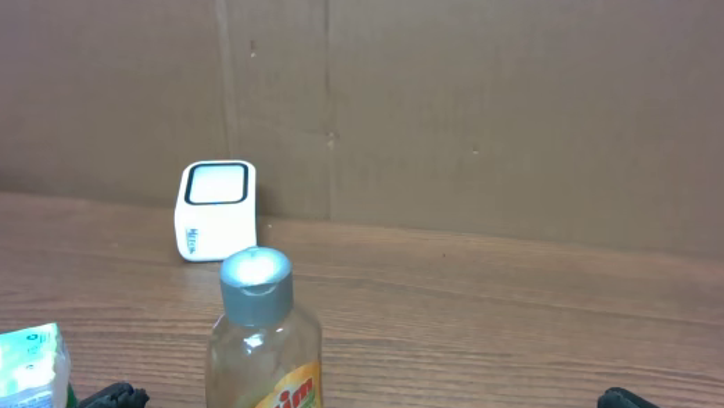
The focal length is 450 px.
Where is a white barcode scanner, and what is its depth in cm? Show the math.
Position in the image: (215, 232)
Edges: (175, 211), (254, 211)
Size in pixels = 254 - 175 = 79 px
Physical size ≈ 8.8 cm
Depth = focal length × physical size / size in pixels = 450 × 8.8 / 79 = 50.1 cm
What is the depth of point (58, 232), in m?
0.593
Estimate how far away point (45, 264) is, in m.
0.514
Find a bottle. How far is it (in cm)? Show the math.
Position in the image: (262, 361)
Edges: (206, 375), (319, 369)
Size in pixels = √((319 - 206)² + (375 - 369)²) = 113 px
Physical size ≈ 5.3 cm
Depth = focal length × physical size / size in pixels = 450 × 5.3 / 113 = 21.1 cm
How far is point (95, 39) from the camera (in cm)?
60.5
